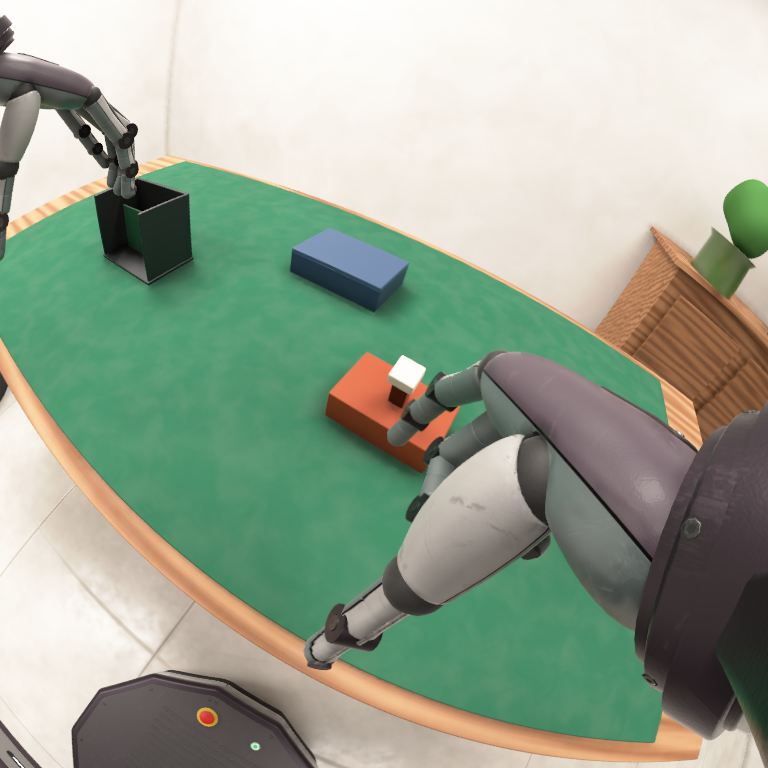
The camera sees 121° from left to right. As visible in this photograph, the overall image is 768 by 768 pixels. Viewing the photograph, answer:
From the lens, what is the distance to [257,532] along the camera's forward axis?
0.330m

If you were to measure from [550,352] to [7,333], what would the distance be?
1.009m

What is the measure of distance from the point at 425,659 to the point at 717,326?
5.783 feet

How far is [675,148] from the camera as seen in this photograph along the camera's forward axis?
3.791 feet

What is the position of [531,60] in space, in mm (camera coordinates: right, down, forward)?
(760, -1666, 1232)

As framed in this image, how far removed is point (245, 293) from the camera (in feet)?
1.839

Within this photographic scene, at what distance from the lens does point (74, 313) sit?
1.441 ft

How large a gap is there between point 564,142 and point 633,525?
2122mm

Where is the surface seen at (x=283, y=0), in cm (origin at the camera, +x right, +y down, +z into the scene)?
(-66.7, -254.6, 136.8)

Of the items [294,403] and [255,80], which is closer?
[294,403]

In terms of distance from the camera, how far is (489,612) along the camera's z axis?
325 mm

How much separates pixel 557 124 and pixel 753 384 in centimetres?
166.5

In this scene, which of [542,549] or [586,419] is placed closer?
[586,419]

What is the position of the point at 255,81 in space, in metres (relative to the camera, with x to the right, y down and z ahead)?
(-0.927, -2.183, 1.863)

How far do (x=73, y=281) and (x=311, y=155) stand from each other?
215.4 centimetres

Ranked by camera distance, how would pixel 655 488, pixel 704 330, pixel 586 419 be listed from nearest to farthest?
pixel 655 488 → pixel 586 419 → pixel 704 330

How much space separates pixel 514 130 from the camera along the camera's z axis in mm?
1538

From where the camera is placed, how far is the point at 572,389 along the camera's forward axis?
0.271ft

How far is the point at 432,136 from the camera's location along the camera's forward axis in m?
1.753

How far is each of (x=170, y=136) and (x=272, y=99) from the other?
4.448 ft

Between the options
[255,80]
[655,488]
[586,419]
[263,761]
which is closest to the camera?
[655,488]

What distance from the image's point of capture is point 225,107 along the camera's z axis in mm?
2080

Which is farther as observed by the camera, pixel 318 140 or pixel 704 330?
pixel 318 140
